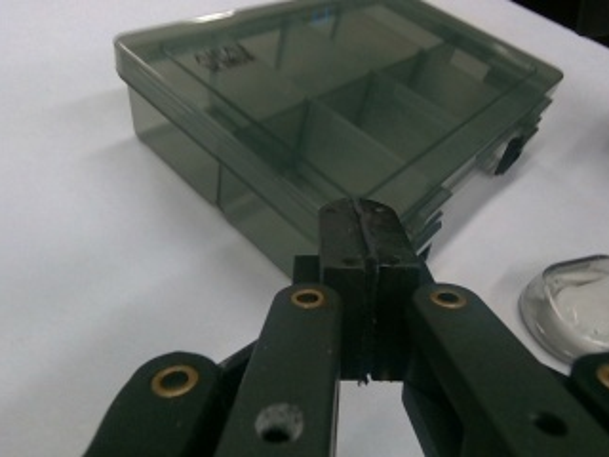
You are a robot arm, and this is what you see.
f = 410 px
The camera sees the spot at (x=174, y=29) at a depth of 18.1 centimetres.
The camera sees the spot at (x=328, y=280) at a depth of 7.8 centimetres.
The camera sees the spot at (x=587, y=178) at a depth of 25.8 centimetres.
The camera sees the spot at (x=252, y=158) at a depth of 14.0 centimetres.
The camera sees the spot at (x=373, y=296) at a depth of 7.7 centimetres.
